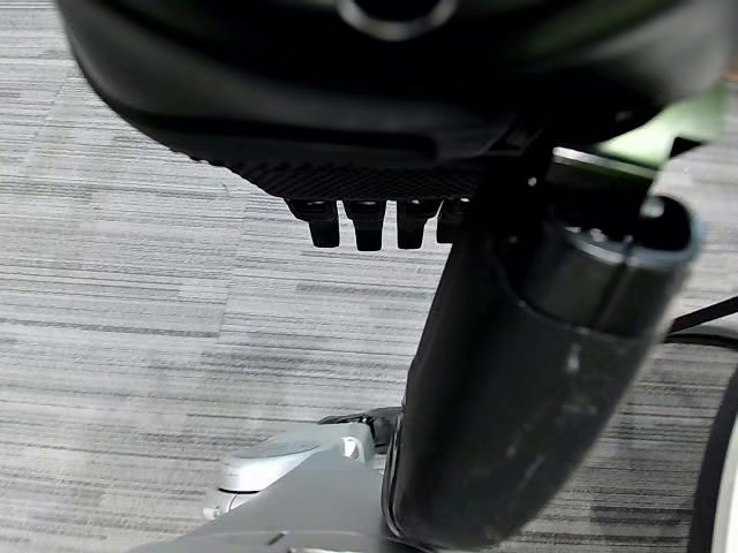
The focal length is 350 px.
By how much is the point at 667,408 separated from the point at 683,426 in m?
0.04

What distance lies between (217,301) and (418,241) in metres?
0.57

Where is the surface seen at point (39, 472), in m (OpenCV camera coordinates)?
(-0.546, 0.288, 0.533)

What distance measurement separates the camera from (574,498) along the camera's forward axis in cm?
55.3

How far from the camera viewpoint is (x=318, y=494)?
0.451 feet

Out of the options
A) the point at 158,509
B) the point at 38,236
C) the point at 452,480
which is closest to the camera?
the point at 452,480

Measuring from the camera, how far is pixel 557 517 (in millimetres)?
542

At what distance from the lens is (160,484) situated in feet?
1.77

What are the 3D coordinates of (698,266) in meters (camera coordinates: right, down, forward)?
(0.626, -0.045, 0.712)

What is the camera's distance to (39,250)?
655mm

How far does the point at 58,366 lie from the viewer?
58.7 cm

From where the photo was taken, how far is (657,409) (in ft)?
1.99

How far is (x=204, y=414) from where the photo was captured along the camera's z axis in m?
0.57

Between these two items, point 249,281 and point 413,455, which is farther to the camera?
point 249,281

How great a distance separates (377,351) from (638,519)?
48.4 cm

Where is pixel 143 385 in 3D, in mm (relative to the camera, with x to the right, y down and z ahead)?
(-411, 162, 584)

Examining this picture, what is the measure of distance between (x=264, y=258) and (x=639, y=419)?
0.72m

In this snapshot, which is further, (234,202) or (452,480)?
(234,202)

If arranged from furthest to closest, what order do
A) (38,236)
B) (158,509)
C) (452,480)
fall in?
(38,236), (158,509), (452,480)

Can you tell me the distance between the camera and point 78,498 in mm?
526

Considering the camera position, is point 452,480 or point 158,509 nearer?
point 452,480

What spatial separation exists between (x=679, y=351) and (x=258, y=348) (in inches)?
29.90

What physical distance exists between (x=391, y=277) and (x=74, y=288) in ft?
1.91
